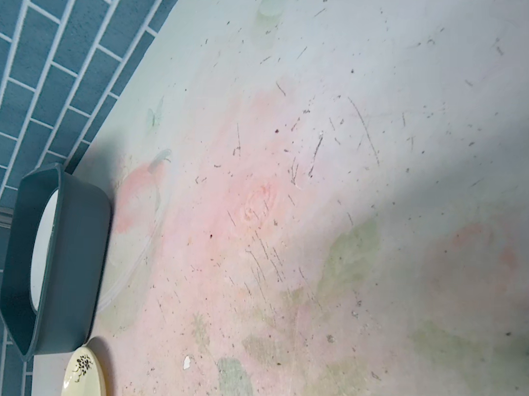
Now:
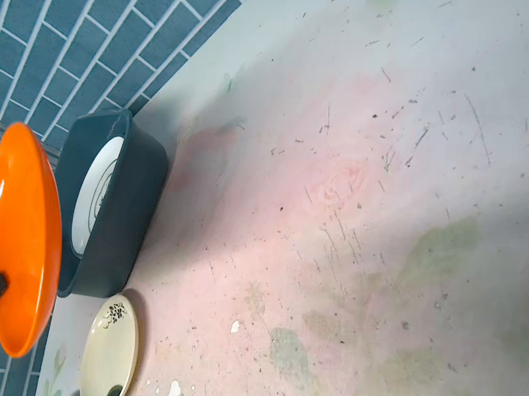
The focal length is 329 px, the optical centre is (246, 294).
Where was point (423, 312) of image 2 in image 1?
[343, 322]
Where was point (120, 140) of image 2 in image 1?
[56, 192]
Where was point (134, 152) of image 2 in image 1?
[72, 201]
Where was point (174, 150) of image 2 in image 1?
[115, 192]
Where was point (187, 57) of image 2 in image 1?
[116, 97]
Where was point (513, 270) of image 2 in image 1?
[413, 267]
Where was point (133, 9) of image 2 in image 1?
[53, 63]
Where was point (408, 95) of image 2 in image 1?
[301, 106]
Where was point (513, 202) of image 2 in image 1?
[403, 198]
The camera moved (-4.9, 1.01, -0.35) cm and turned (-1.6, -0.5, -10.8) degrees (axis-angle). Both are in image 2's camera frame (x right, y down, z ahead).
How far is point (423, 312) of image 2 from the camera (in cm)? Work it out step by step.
Match in image 1: (343, 322)
Lens distortion: small
Corrected for the turn = (343, 322) rotated by (1.6, 0.5, 10.8) degrees = (340, 331)
Parallax in x = 340 − 423 = -83 px
Pixels from centre = 340 − 246 = 94 px
Depth = (focal length × move right − pixels from centre × move ahead) ÷ parallax = (329 × (-4.9) − 94 × (-0.35)) ÷ (-83) = (-1612.1 − (-32.9)) ÷ (-83) = -1579.2 ÷ (-83) = 19.0 cm
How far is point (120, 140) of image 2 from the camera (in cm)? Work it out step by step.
Match in image 1: (56, 192)
Lens distortion: small, but non-square pixels can throw off triangulation
Depth ≈ 48.8 cm
